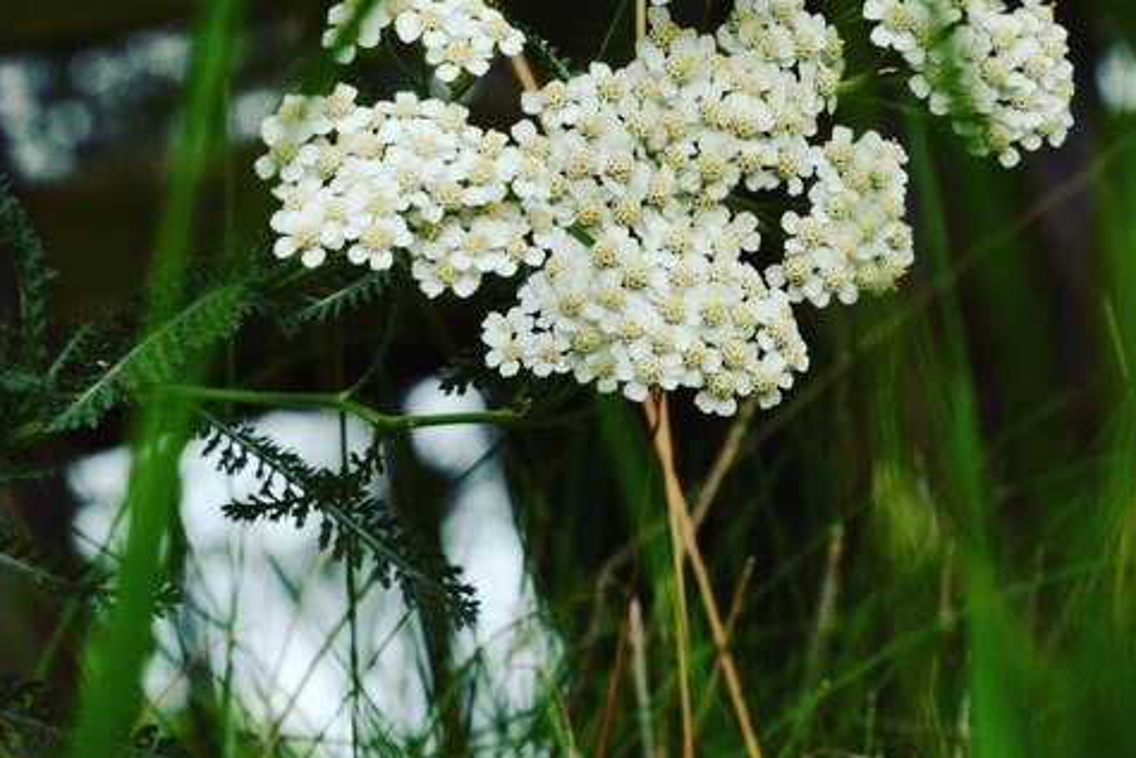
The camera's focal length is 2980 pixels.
1. Kindly provide the distance between pixel (634, 359) and the white flower cluster located at (668, 135). I need it in inches. Leave out the unit.
1
2. Camera distance of the feathery foliage located at (340, 517) in inches? Leave out the unit.
12
3. Check whether the distance from the camera to the white flower cluster located at (668, 135) is below 20 inches.
Yep
4. What's the range from the camera to the flower bud cluster located at (979, 39) in inches? Leave out the unit.
13
5. Tell me the distance from the viewpoint to pixel (429, 13). I need it in inches. Leave out the unit.
12
6. Find the depth of pixel (634, 359). I need it in inches. Leave out the unit.
12
7. Distance of pixel (991, 68) from the lens in inches? Leave out the unit.
12
